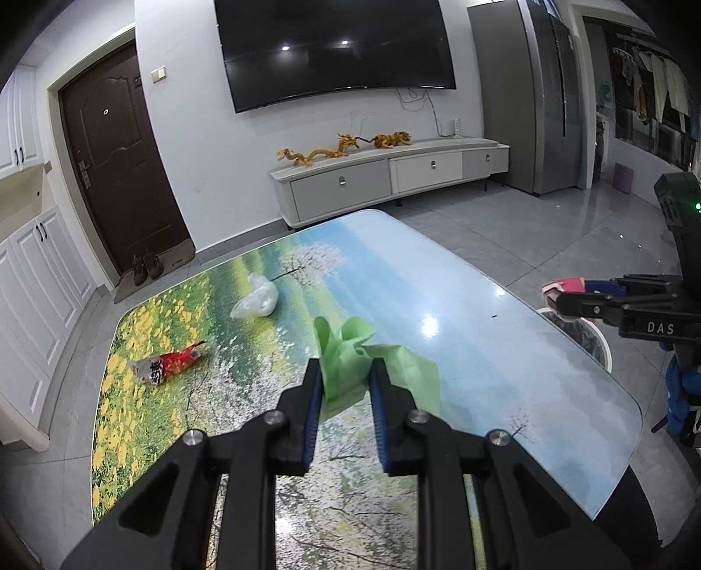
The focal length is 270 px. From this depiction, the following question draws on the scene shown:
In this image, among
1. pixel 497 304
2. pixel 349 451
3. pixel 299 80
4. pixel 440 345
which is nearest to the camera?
pixel 349 451

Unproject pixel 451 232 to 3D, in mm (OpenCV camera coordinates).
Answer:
(561, -337, 1344)

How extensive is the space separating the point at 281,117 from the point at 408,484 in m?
1.668

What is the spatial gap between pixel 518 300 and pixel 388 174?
4.456 feet

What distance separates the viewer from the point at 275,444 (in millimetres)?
67

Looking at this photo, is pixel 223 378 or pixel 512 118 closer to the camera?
pixel 223 378

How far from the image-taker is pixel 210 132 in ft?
3.824

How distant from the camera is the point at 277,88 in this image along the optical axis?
1.110 m

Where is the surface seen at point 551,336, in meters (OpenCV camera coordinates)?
(0.222, 0.045, 0.229)

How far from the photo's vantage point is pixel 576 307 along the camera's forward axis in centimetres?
15.1

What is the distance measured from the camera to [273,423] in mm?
71

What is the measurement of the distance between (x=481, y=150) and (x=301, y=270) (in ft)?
6.116

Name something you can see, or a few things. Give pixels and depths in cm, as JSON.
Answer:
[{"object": "crumpled white plastic bag", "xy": [256, 303], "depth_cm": 31.5}, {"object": "flattened red wrapper", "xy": [169, 364], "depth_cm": 26.5}, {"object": "crumpled green plastic bag", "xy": [346, 364], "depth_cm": 10.7}]

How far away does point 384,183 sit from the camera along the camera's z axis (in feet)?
4.808

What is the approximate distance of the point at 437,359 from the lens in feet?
0.799

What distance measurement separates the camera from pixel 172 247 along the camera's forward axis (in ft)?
6.315

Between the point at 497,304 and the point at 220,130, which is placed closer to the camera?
the point at 497,304

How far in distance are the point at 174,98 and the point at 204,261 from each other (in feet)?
3.521
